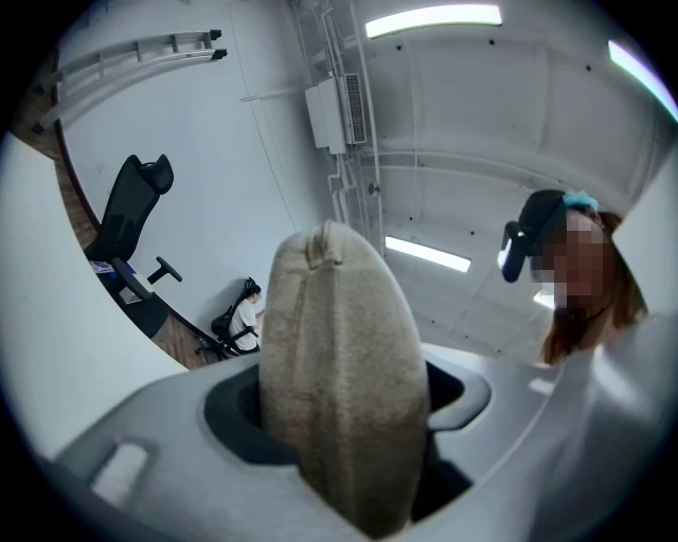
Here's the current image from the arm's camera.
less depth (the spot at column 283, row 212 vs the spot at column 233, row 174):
The spot at column 233, row 174
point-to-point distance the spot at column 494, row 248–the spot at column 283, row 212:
3.2 metres
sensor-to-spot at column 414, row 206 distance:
2.4 metres
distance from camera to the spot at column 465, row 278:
2.6 metres
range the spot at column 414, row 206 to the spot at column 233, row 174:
2.5 metres
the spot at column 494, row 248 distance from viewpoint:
1.9 metres
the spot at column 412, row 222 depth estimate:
2.6 metres
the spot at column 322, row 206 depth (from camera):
2.6 metres
